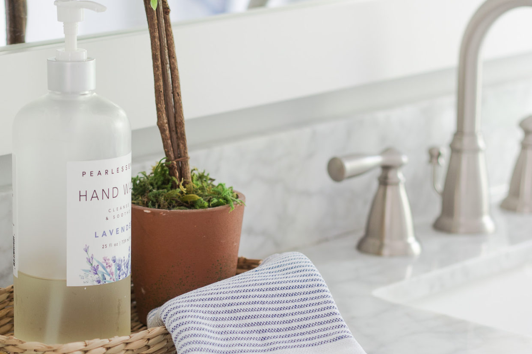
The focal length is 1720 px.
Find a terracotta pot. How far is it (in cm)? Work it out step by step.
Position in the image: (181, 251)
Endpoints: (131, 279), (242, 216)
Size in pixels = sqrt((242 - 131)**2 + (279 - 216)**2) = 128 px
Actual size ~ 8.7 cm
Depth = focal length * actual size / size in pixels = 1720 * 8.7 / 128 = 116.9 cm
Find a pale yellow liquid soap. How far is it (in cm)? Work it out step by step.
Position in the image: (71, 203)
Endpoints: (71, 0), (71, 340)
Size in pixels = 340 - 0 = 340 px
Actual size ~ 21.8 cm
Depth = focal length * actual size / size in pixels = 1720 * 21.8 / 340 = 110.3 cm
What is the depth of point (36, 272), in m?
1.103
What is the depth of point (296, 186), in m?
1.441
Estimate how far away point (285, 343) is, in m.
1.108
